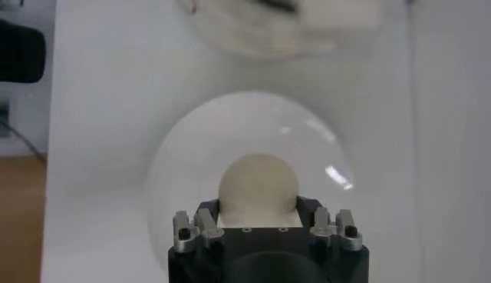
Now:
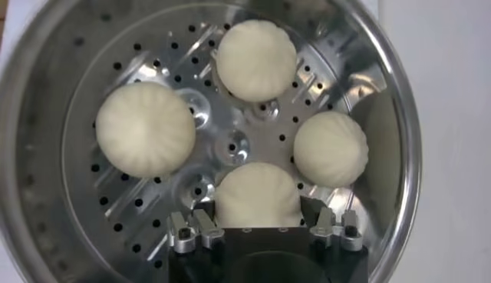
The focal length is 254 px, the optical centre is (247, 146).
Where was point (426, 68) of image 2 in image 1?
out of view
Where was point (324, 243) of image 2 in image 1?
on the gripper
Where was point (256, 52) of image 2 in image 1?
out of view
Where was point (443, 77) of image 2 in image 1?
out of view
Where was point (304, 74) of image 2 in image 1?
out of view
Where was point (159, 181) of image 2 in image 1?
out of view
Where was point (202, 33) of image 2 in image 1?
out of view
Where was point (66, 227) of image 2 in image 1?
out of view
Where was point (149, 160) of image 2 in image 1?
out of view
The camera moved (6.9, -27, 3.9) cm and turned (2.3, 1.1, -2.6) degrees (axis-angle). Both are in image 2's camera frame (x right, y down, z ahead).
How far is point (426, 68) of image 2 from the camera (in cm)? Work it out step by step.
Same point in image 1: out of view, so can't triangulate
Estimated depth ≈ 40.4 cm
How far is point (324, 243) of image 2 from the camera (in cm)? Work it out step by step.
Same point in image 1: it moves with the camera, so can't triangulate
Estimated depth ≈ 15.0 cm
